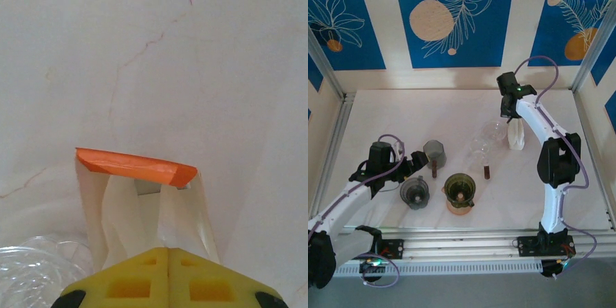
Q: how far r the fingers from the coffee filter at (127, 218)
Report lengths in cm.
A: 13.4 centimeters
